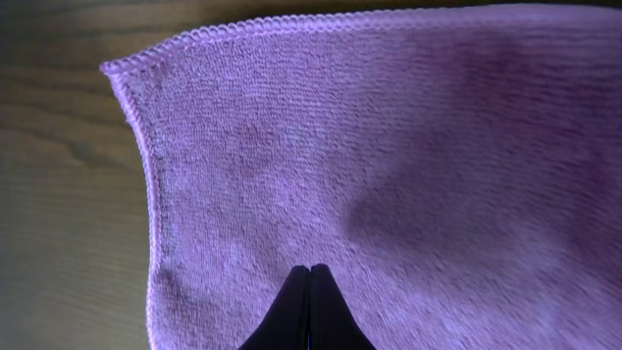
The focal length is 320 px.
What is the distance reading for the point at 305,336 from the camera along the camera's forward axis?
0.066 meters

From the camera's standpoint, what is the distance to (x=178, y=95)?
5.12 inches

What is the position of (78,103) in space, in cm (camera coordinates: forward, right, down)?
(15.5, -11.5, -3.6)

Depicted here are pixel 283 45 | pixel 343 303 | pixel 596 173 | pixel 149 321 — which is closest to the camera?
pixel 343 303

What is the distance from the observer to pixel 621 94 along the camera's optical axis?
0.085m

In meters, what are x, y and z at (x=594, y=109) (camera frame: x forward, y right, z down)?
(0.088, 0.078, -0.018)

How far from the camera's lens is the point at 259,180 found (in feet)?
0.407

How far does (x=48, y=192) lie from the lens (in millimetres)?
172

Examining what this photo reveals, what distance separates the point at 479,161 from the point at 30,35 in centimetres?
21.5

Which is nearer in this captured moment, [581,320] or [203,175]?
[581,320]

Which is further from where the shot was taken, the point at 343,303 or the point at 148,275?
the point at 148,275

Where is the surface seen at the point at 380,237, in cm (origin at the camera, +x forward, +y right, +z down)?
(11.2, 2.4, 2.2)

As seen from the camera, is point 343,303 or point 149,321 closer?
point 343,303

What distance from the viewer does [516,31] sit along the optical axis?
0.090 m

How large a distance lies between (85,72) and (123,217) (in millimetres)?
72

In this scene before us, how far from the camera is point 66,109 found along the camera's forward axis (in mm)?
159

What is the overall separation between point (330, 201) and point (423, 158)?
1.39 inches

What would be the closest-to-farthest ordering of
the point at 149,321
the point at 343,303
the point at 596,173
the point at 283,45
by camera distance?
the point at 343,303 → the point at 596,173 → the point at 283,45 → the point at 149,321

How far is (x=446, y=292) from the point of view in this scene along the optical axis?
107 mm

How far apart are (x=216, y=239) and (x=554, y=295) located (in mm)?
121

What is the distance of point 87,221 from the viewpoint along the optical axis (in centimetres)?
16.5

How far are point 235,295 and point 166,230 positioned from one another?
4.3 centimetres

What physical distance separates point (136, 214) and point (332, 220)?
9.9cm
